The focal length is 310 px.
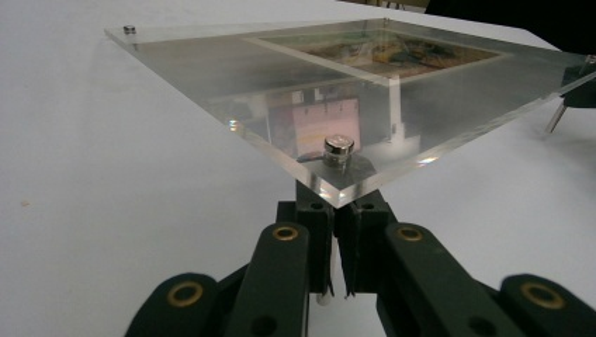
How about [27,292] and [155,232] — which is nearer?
[27,292]

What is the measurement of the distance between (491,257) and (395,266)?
14.5cm

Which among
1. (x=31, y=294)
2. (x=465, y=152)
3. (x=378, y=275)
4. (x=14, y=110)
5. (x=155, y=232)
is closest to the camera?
(x=378, y=275)

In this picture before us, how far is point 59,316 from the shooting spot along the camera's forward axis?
0.348 feet

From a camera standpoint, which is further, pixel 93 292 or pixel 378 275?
pixel 93 292

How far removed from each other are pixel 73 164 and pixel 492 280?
0.225 m

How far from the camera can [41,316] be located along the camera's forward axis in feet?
0.344

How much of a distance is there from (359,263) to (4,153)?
17.1 centimetres

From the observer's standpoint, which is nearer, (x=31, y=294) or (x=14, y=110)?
(x=31, y=294)

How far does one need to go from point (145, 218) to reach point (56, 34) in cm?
17.7

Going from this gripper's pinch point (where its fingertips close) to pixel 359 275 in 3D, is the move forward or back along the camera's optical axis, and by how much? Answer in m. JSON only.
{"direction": "back", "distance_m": 0.035}

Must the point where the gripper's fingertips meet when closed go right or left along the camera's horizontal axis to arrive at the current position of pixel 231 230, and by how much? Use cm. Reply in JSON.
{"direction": "left", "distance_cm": 4.2}

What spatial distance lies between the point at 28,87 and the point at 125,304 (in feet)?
0.488

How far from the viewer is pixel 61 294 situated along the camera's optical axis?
0.363 feet

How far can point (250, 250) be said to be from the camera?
141 millimetres

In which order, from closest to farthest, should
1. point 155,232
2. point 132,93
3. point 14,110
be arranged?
point 155,232 < point 14,110 < point 132,93

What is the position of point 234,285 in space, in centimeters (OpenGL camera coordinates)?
(-1.4, -2.5, -6.5)

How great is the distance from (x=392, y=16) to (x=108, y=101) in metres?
0.404

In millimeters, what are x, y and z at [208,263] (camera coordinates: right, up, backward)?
(-39, -41, -132)

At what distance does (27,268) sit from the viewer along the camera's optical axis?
0.373 feet

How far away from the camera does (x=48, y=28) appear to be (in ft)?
0.723

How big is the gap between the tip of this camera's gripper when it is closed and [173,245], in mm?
72

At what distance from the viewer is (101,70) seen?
0.203 metres

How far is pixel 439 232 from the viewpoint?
7.02 inches

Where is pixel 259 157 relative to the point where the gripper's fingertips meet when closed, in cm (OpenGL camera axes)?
(-3.3, 1.4, -7.0)

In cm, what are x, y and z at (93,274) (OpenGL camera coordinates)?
(-8.0, -4.1, -11.8)

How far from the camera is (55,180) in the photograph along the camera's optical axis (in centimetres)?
14.1
